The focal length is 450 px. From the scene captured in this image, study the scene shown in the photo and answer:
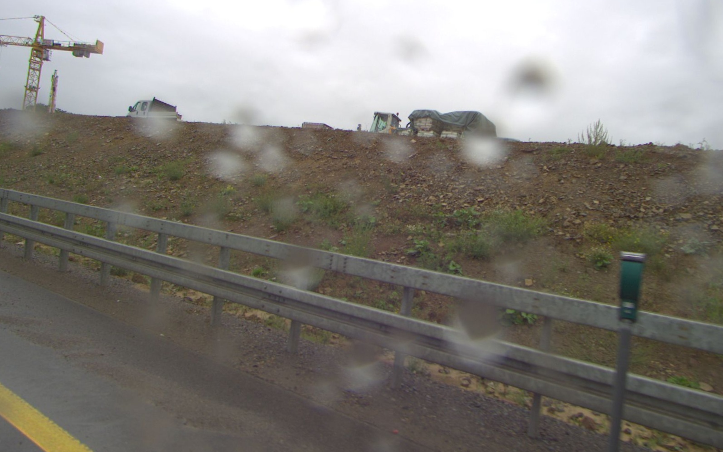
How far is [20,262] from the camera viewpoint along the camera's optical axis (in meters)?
8.19

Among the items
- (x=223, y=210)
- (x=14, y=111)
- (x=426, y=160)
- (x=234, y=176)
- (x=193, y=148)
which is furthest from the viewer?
(x=14, y=111)

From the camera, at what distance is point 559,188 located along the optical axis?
11067 mm

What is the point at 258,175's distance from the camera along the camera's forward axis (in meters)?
15.2

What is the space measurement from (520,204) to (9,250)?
11126 millimetres

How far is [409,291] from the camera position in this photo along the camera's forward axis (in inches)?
170

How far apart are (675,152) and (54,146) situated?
26939 mm

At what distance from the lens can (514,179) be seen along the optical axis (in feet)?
39.1

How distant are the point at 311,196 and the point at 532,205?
623 cm

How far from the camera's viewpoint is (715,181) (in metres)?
9.82

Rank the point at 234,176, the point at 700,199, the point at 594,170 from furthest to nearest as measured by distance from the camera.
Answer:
the point at 234,176, the point at 594,170, the point at 700,199

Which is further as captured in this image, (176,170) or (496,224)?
(176,170)

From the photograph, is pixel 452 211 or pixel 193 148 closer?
pixel 452 211

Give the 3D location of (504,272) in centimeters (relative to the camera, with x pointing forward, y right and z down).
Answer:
(843, 273, 85)

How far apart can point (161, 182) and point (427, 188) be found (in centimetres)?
1024

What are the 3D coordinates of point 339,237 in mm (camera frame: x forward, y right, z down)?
(10740, -510, 267)

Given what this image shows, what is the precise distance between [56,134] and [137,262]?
24.3 meters

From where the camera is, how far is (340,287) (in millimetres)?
8653

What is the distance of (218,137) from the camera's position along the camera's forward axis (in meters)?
20.2

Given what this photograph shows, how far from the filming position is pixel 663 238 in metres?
8.22

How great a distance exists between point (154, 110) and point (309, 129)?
17914 mm

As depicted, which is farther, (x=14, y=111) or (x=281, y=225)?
(x=14, y=111)

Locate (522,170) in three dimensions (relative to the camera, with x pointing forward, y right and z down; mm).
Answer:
(12209, 4464, -1486)
